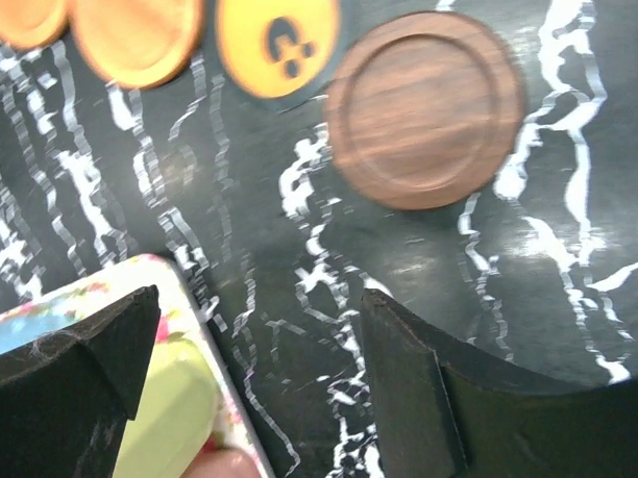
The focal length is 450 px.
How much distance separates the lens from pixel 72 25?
0.269 metres

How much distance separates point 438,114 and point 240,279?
0.147 m

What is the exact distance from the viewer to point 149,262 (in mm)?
284

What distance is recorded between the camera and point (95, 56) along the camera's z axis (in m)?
0.263

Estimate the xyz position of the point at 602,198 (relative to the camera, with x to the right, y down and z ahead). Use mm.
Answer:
(122, -18, 206)

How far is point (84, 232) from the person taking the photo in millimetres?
309

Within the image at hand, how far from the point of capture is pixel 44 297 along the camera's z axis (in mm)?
322

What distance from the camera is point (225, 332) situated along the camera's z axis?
291 mm

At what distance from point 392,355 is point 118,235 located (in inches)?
9.77

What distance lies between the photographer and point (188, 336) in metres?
0.294

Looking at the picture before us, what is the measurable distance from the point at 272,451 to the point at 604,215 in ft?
0.786

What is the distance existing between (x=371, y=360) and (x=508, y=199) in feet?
0.411

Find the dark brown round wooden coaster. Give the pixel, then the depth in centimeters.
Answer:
(425, 108), 21.5 centimeters

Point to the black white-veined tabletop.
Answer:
(565, 258)

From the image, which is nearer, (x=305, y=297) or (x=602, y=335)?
(x=602, y=335)

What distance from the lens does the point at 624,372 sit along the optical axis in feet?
0.725

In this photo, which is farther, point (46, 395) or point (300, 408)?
point (300, 408)

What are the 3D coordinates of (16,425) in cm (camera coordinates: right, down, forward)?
(-4.6, 2.8, 6.4)
